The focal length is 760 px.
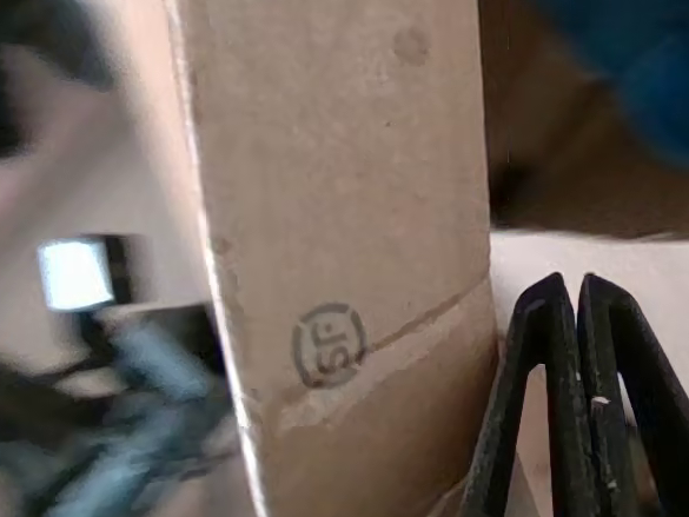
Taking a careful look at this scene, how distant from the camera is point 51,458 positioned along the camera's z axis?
0.422m

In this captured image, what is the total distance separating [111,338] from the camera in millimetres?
432

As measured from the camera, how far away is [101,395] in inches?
16.85

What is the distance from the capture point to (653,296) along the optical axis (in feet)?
1.976

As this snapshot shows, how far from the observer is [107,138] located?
1.196m

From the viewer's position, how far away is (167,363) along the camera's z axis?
0.413 meters

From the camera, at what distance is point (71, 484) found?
42.4 cm

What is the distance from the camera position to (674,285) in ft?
1.844
